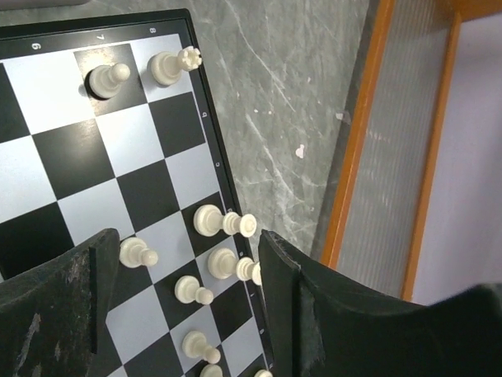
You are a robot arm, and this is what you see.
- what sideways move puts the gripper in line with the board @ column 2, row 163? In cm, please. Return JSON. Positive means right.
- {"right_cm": -7.9}
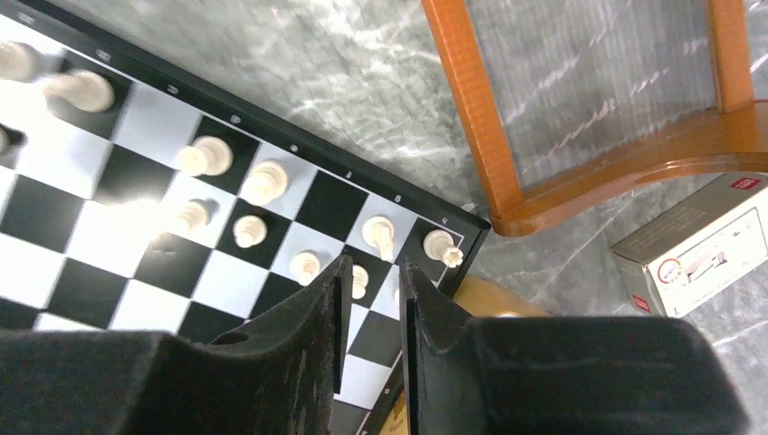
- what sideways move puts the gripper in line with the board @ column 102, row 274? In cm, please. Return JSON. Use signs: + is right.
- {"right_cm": -14.4}
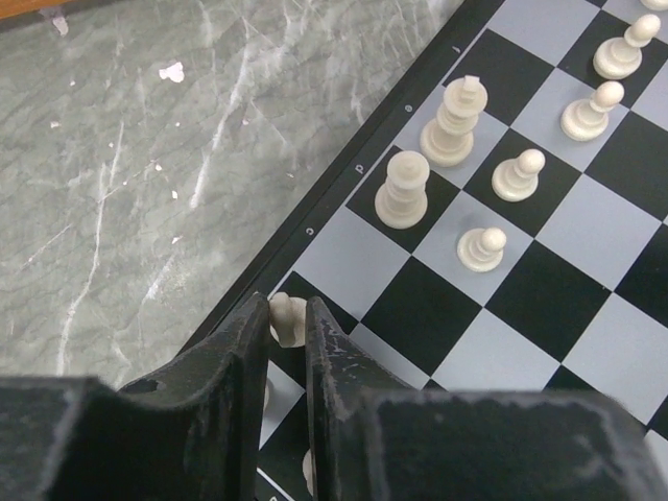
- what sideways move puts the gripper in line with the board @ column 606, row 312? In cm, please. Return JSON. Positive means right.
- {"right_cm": 11.1}
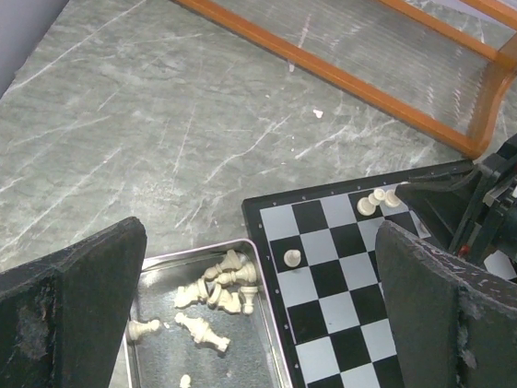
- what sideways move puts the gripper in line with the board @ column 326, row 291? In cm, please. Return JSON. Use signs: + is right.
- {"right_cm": 5.3}
